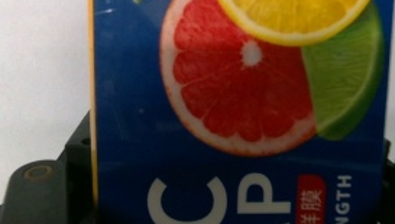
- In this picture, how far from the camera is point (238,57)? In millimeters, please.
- 53 mm
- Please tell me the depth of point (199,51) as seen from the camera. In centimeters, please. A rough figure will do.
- 5 cm
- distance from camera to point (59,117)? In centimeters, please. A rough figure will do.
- 11 cm
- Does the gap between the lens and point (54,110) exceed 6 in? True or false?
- false
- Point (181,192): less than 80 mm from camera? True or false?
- true
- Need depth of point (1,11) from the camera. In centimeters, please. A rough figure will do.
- 10 cm
